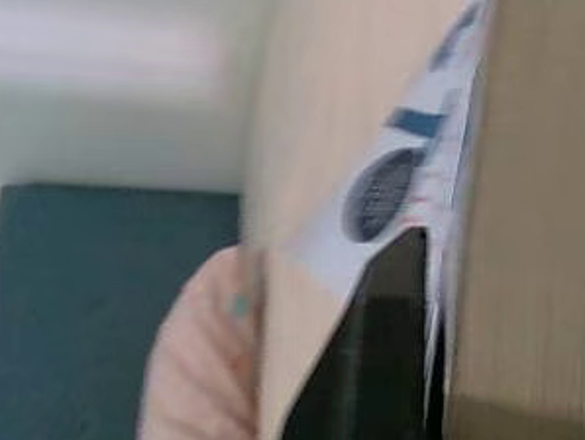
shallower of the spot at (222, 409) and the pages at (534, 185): The pages at (534, 185)
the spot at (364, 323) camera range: 7.9 cm
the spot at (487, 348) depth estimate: 6.7 cm
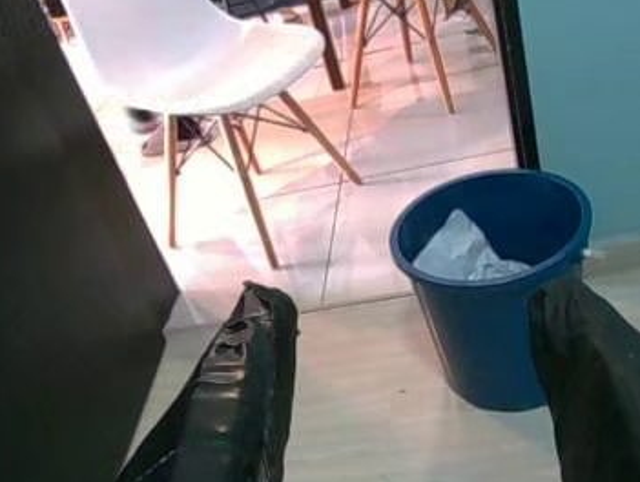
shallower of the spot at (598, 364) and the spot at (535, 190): The spot at (598, 364)
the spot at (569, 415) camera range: 8.9 cm
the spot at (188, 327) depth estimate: 145.5 cm
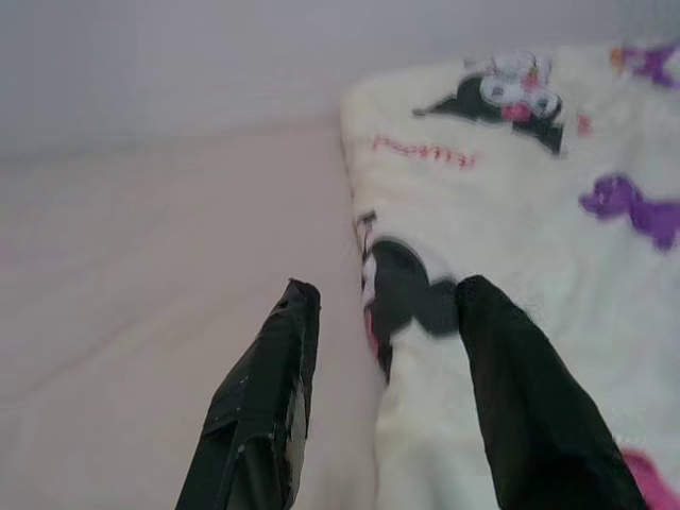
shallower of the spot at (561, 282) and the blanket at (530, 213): The spot at (561, 282)
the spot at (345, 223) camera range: 54.3 cm
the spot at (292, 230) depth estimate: 54.5 cm
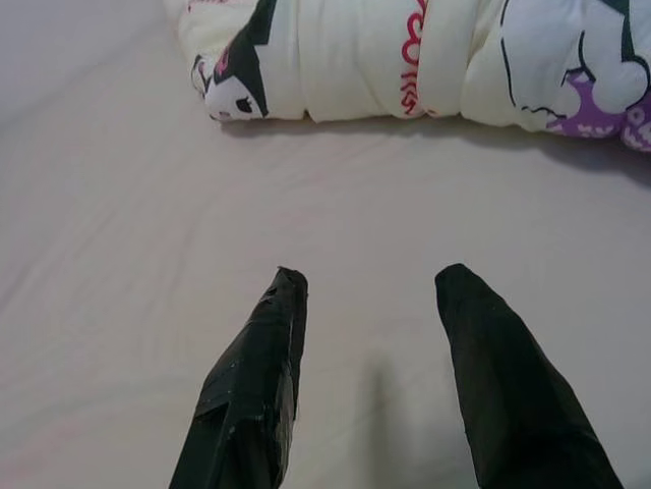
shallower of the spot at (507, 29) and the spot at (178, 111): The spot at (507, 29)
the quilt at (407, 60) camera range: 26.8 cm
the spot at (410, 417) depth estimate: 21.8 cm
